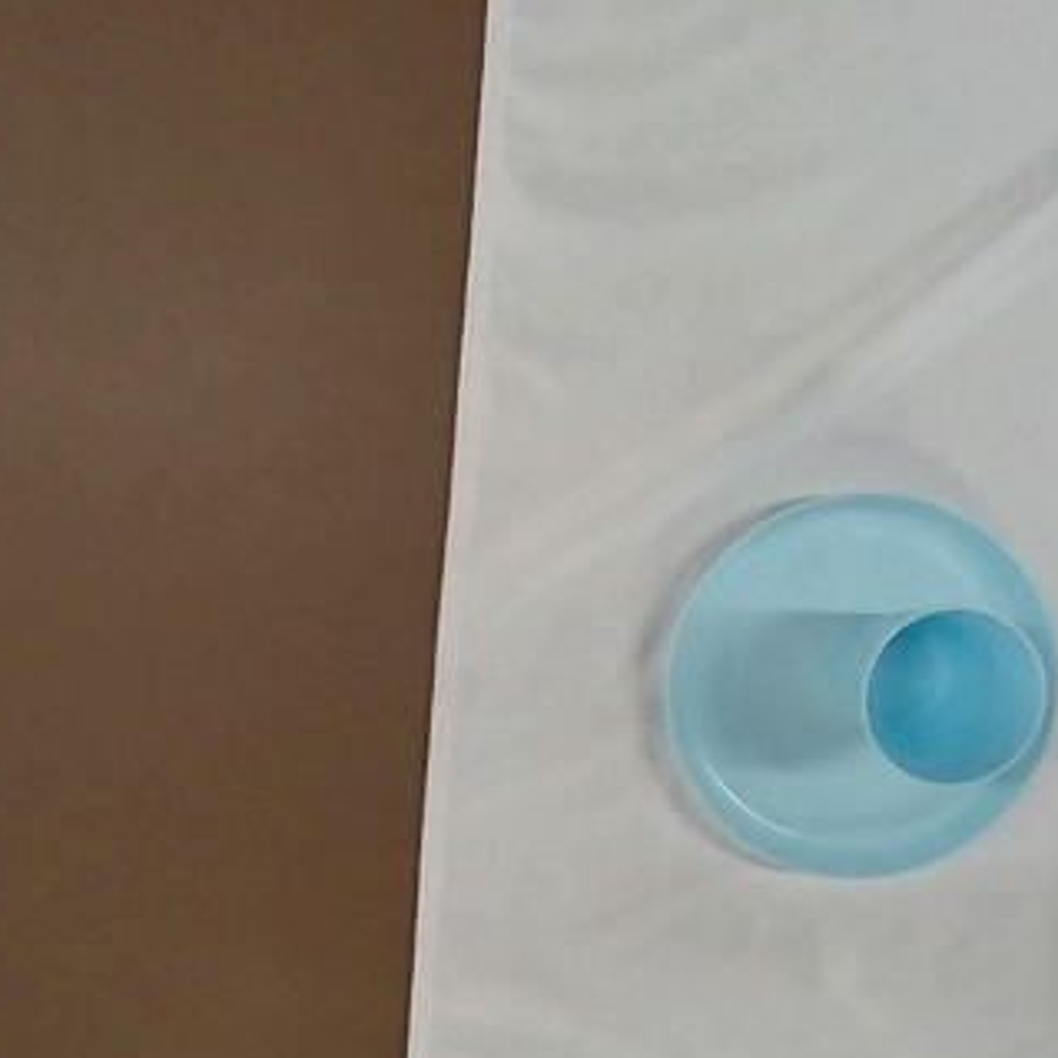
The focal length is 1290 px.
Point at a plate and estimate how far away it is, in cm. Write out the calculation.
Location: (847, 814)
Opposite edges: (860, 495), (860, 877)
Size in the image = 877 − 495 = 382 px
Real size ≈ 18.4 cm
Distance from the camera = focal length × real size ÷ size in the image = 1290 × 18.4 ÷ 382 = 62.1 cm
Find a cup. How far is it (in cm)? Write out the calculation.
Location: (943, 688)
Opposite edges: (744, 698), (1046, 698)
Size in the image = 1046 − 744 = 302 px
Real size ≈ 13.3 cm
Distance from the camera = focal length × real size ÷ size in the image = 1290 × 13.3 ÷ 302 = 56.8 cm
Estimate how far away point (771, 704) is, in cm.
61.9
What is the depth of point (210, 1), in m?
0.589
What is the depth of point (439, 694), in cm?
63.1
